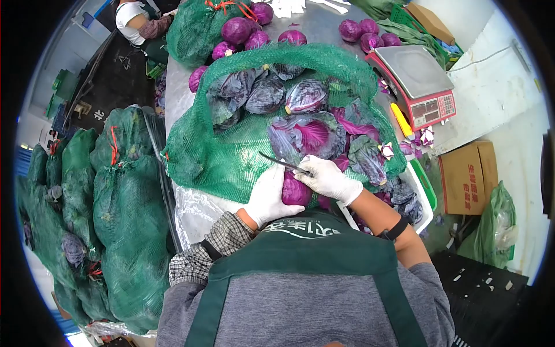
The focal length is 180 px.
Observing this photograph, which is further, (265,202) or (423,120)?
(423,120)

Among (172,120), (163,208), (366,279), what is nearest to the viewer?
(366,279)

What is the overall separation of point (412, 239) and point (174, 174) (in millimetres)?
619

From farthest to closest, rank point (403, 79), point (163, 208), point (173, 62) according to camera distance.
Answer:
point (173, 62)
point (163, 208)
point (403, 79)

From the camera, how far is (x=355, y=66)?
40.5cm

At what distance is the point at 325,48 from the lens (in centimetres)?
37.4

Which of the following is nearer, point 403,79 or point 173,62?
point 403,79

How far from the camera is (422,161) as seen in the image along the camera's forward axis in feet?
4.14

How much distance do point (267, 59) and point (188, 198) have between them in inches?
18.75

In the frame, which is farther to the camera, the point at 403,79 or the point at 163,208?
the point at 163,208

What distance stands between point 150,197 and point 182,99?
413 mm

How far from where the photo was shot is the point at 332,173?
0.35 m

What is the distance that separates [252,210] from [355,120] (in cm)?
40.1

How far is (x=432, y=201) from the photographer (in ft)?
3.15

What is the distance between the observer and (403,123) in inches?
18.51

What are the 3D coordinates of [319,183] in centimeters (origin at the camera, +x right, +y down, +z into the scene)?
(7.0, 1.6, 34.7)

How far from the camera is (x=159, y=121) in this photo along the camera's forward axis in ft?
2.55

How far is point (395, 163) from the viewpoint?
465 millimetres

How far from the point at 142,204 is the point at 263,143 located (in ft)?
1.50

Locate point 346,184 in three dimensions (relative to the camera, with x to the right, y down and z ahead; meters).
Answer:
(0.124, 0.019, 0.339)

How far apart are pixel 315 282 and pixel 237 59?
0.45 metres

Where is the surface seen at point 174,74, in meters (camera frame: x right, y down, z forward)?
(-0.543, -0.497, 0.647)

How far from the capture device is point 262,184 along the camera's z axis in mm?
389
